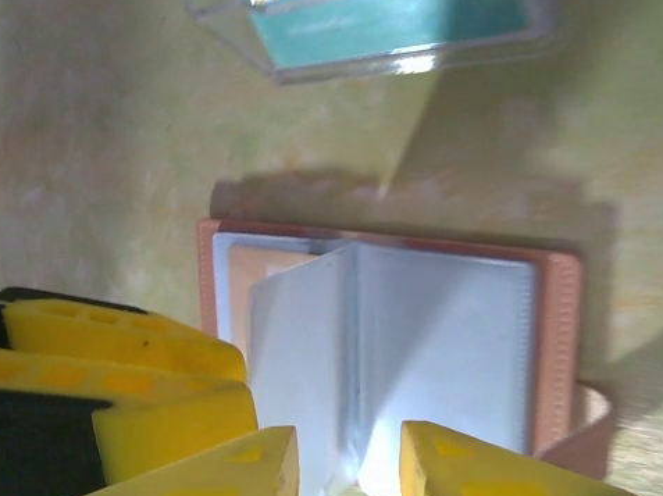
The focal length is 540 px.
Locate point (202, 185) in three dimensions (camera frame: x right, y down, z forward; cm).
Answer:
(-5.8, -2.8, 24.5)

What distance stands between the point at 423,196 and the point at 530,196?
0.118 feet

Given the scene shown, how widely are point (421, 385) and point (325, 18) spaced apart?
0.414ft

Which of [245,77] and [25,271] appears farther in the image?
[25,271]

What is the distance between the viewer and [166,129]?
0.827 ft

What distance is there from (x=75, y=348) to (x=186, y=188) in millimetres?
123

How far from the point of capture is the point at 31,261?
338mm

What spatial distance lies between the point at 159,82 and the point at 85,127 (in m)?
0.063

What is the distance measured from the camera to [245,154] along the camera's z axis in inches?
8.97

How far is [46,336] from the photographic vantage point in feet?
0.453

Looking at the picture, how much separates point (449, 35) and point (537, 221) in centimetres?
6.4

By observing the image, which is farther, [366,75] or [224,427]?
[366,75]

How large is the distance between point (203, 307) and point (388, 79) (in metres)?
0.137

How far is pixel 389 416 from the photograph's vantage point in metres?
0.196

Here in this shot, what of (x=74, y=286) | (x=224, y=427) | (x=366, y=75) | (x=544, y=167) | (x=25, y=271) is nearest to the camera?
(x=224, y=427)

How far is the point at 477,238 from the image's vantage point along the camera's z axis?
17.8 cm

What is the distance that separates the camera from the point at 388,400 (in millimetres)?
194

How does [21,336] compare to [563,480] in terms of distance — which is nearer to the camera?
[563,480]

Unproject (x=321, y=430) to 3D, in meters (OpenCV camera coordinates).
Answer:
(-0.004, 0.067, 0.199)

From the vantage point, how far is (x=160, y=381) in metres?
0.112

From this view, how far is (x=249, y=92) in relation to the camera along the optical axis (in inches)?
8.72

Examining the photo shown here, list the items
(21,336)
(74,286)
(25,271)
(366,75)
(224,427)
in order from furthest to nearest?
1. (25,271)
2. (74,286)
3. (366,75)
4. (21,336)
5. (224,427)

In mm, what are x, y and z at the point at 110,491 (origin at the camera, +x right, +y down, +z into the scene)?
(-28, 31, 70)
